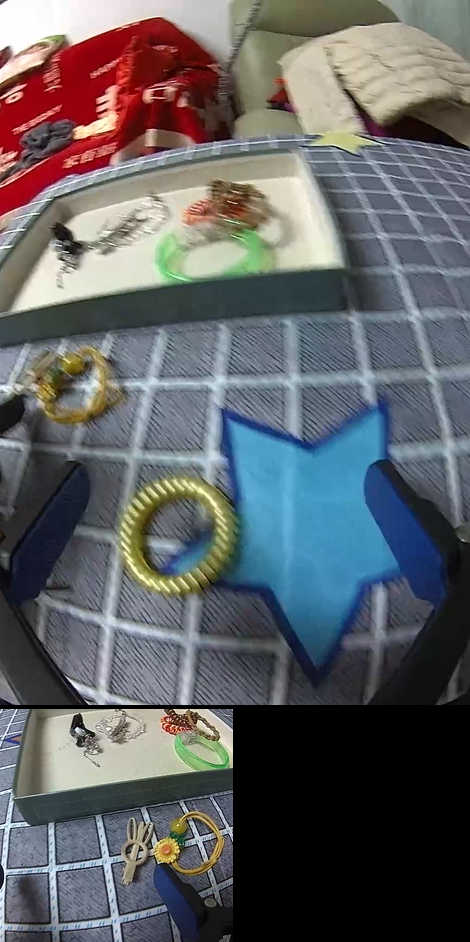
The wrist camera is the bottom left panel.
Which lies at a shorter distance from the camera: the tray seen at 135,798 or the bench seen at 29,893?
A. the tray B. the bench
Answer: B
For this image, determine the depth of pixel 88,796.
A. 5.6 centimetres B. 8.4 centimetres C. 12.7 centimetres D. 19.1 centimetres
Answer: C
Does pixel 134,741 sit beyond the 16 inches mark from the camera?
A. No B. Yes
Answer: A
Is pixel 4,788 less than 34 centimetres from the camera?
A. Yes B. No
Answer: A
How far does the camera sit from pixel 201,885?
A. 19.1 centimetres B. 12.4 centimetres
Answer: B
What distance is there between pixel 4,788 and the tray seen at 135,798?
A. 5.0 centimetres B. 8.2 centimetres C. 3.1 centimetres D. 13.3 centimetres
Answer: D
